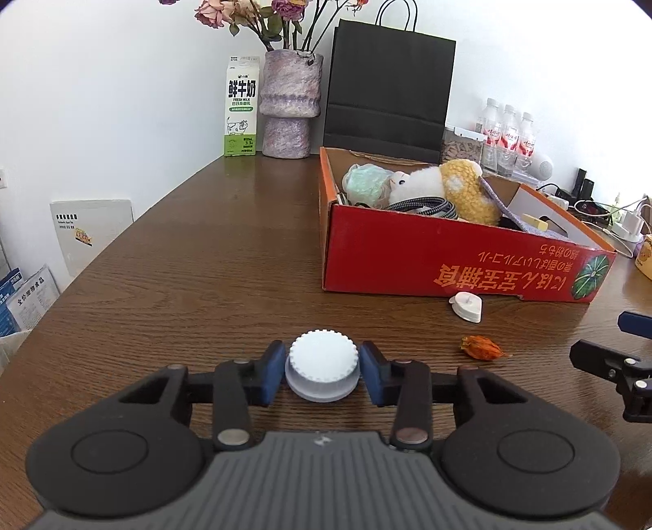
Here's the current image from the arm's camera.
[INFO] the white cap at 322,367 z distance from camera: 5.5 inches
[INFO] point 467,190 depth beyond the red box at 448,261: 3.5 inches
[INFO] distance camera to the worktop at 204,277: 9.3 inches
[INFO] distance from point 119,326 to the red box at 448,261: 9.7 inches
